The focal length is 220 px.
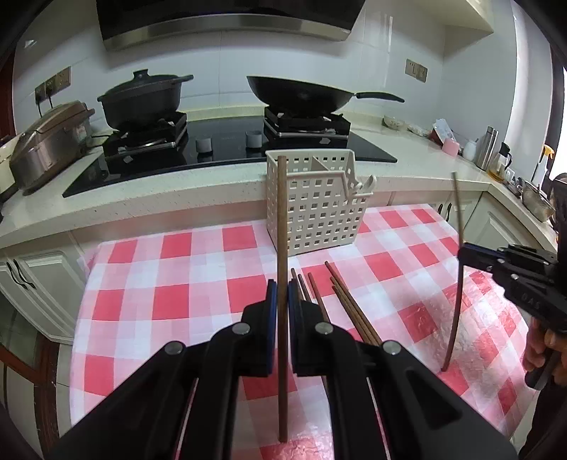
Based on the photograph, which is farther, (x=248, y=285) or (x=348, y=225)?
(x=348, y=225)

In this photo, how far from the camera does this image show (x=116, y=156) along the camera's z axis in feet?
1.348

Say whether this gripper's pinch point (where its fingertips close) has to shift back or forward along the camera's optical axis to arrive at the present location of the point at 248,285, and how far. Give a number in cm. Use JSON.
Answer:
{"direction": "forward", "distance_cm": 17.1}

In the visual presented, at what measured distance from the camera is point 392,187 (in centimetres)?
42.4

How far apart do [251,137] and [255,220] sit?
0.163m

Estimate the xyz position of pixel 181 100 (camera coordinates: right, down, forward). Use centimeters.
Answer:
(-39.1, -51.5, 67.1)

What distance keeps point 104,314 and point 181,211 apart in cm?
21.9

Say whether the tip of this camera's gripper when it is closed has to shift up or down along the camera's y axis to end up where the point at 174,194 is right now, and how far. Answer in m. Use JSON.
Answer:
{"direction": "up", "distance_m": 0.095}

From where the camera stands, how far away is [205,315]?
0.258 meters

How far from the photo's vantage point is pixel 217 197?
0.336m

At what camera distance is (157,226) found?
0.356m

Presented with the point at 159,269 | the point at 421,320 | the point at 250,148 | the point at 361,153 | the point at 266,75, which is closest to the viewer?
the point at 421,320

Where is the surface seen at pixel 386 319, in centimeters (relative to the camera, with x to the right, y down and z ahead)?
(14.5, 12.1, 26.4)

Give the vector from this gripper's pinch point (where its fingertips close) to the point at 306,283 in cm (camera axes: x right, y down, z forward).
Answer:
(3.5, 3.9, 18.1)

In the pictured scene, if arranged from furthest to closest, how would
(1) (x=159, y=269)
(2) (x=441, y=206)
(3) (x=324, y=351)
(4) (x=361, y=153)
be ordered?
(2) (x=441, y=206) > (4) (x=361, y=153) > (1) (x=159, y=269) > (3) (x=324, y=351)

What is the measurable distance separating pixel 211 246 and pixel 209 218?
5.8 cm

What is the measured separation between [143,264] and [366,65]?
1.112 meters

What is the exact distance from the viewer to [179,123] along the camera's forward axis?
47.8 cm

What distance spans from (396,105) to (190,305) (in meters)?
1.232

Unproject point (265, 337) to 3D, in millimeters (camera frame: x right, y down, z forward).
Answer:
(-6, 37, 72)

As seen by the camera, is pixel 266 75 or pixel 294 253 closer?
pixel 294 253

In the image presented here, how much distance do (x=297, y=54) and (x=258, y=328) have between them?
0.954 meters

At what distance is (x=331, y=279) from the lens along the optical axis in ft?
1.037

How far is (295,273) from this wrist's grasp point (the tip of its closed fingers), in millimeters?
191

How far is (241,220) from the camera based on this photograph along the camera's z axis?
1.327ft

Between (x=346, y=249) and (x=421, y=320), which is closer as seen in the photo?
(x=421, y=320)

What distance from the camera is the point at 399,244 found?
0.387m
